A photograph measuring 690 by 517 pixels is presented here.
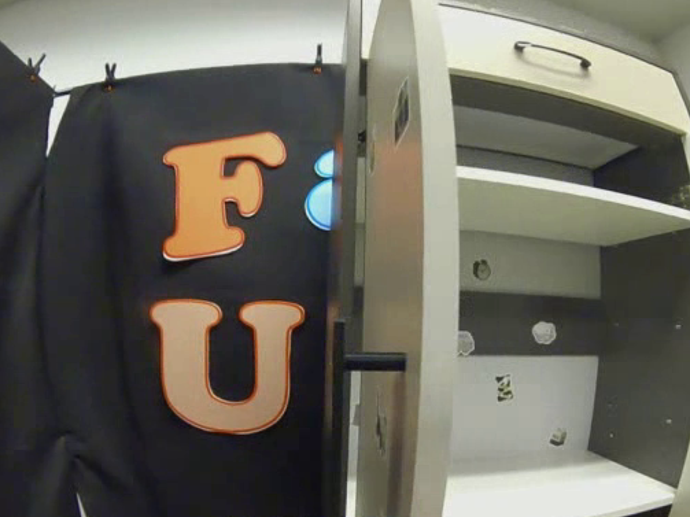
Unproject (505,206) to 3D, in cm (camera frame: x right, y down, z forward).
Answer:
(19.8, -8.0, 52.1)

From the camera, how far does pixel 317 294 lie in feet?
3.028

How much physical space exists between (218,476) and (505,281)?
2.579 feet

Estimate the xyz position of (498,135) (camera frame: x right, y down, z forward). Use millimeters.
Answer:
(239, -231, 645)

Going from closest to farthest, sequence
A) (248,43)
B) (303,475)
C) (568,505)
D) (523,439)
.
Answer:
(568,505) → (523,439) → (303,475) → (248,43)

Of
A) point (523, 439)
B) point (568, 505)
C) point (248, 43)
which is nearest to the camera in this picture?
point (568, 505)

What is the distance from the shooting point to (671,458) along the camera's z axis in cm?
45.6

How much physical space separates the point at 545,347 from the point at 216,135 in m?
0.871

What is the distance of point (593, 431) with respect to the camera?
0.685m

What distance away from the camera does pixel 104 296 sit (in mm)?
919

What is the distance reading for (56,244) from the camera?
0.894 meters

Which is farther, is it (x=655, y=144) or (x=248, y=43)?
(x=248, y=43)

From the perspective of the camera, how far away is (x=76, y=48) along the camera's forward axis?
99.8 cm

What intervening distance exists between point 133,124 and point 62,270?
1.424 ft

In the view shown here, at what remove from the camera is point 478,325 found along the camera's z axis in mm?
708

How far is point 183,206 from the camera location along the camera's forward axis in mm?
930

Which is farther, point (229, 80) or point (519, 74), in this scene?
point (229, 80)

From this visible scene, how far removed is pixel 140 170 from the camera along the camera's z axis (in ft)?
3.051

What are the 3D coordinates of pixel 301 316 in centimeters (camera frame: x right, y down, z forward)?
(-9.3, 13.8, 91.9)

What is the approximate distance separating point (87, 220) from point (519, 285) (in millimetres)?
947

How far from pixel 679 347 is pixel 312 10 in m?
1.304

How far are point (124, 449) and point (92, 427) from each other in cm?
9.8

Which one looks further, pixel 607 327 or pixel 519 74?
pixel 607 327
